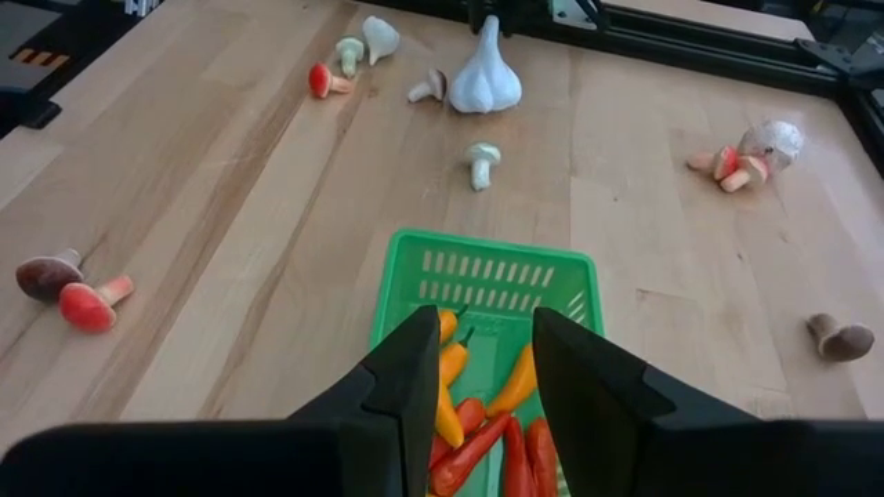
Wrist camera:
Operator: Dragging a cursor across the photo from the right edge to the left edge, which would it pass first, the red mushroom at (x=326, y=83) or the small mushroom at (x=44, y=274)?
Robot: the red mushroom
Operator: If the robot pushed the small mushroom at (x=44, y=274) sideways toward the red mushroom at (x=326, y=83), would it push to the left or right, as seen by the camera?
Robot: right
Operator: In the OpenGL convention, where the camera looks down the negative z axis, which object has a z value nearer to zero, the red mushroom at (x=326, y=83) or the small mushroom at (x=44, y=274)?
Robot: the small mushroom
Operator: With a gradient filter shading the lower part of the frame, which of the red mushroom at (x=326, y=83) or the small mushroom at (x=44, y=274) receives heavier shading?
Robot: the small mushroom
